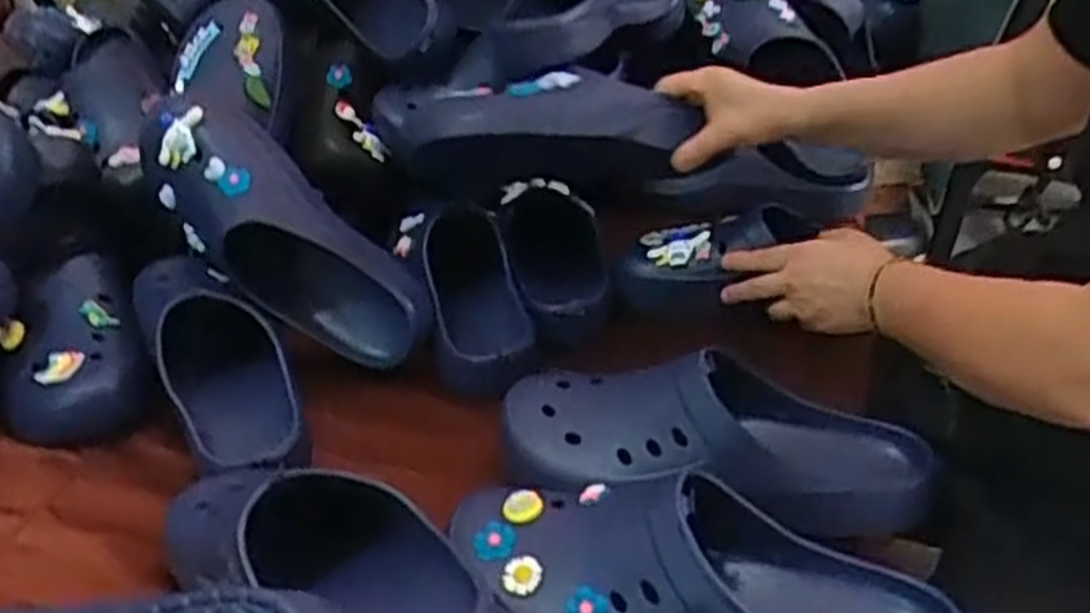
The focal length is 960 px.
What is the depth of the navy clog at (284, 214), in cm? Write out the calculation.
Opposite edges: (144, 103), (405, 361)
Actual size ≈ 31.1 cm
Size in the image = √((405 − 144)² + (361 − 103)²) = 367 px
Depth = focal length × actual size ÷ size in the image = 960 × 31.1 ÷ 367 = 81.4 cm
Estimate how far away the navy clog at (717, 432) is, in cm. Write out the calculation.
Opposite edges: (503, 399), (936, 477)
Actual size ≈ 29.7 cm
Size in the image = √((936 − 503)² + (477 − 399)²) = 440 px
Depth = focal length × actual size ÷ size in the image = 960 × 29.7 ÷ 440 = 64.8 cm
